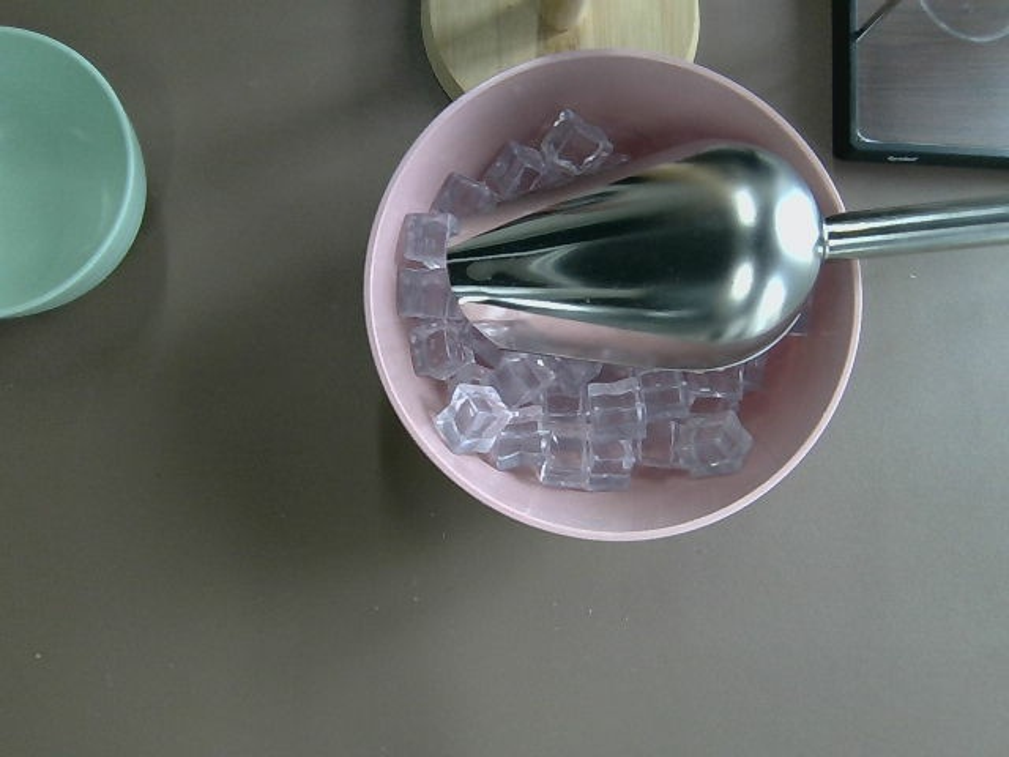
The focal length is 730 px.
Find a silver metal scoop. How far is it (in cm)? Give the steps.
Pixel: (685, 264)
Edges: (698, 154), (768, 347)
Span in pixels = √((768 − 698)² + (347 − 154)²) = 205 px
Real span ≈ 8.0 cm
Depth = focal length × real span ÷ span in pixels = 730 × 8.0 ÷ 205 = 28.5 cm
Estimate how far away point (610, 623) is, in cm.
36.8
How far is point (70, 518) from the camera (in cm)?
36.2
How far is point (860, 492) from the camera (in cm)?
37.8
